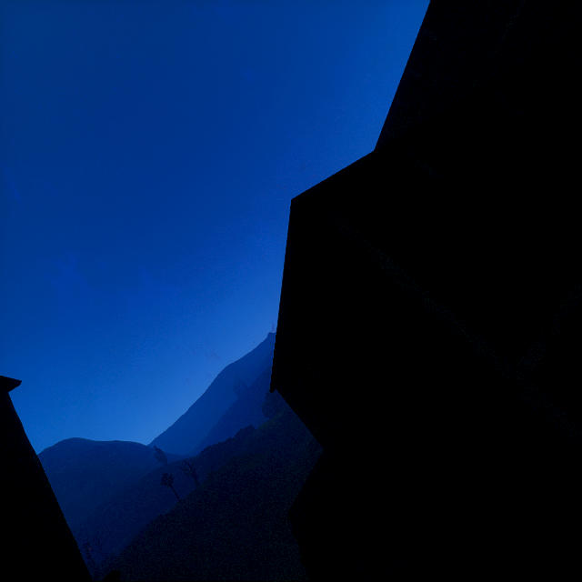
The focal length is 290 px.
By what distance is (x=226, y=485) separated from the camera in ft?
92.1

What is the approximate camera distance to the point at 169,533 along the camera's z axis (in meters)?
22.9

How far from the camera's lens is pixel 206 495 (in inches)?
1073

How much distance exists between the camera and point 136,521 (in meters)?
42.2

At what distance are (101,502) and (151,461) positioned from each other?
16.4 m

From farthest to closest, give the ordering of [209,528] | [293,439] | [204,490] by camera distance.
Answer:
[293,439] → [204,490] → [209,528]

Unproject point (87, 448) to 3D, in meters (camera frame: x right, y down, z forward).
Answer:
(-47.54, 36.90, 68.06)

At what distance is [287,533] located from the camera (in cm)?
2059

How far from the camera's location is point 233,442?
47.0 metres

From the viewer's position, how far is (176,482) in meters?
48.3

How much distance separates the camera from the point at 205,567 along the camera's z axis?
1917 cm

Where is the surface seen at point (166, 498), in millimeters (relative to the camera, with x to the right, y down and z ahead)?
(-19275, 32267, 45188)

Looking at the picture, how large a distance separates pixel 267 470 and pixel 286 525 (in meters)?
9.52

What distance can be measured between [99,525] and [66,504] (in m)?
15.1

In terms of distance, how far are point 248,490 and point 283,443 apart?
14253 mm

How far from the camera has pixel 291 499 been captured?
21875mm

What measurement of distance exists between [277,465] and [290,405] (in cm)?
2461

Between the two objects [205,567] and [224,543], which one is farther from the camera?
[224,543]

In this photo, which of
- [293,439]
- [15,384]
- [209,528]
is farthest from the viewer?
[293,439]

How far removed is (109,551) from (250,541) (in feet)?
95.9

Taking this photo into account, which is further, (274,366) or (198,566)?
(198,566)

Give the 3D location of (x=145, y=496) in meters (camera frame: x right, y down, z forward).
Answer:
(-22.62, 31.78, 45.09)

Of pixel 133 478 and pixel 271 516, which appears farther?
pixel 133 478
